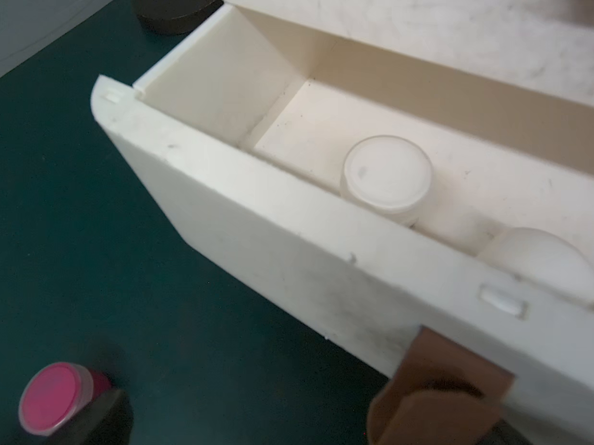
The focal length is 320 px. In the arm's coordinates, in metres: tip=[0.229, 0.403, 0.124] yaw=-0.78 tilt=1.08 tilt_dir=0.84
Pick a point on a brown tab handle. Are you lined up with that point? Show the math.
Brown tab handle: at (437, 407)
Where the gripper would land if it went straight down: (293, 441)
Error right in the image ≈ 0.039 m
Error up in the image ≈ -0.002 m
Image right, in the arm's axes = (cos(yaw), sin(yaw)) = (cos(-0.78), sin(-0.78)) = (0.711, -0.703)
Image up, in the arm's axes = (-sin(yaw), cos(yaw)) = (0.703, 0.711)
Move = error right × image right + error up × image up = 0.039 × (0.711, -0.703) + (-0.002) × (0.703, 0.711) = (0.026, -0.029) m
Goal = tip + move = (0.229, 0.403) + (0.026, -0.029) = (0.255, 0.374) m
Distance to move = √(0.026² + (-0.029)²) = 0.039 m
Lined up (within 0.02 m)? 0.039 ≥ 0.02, so no
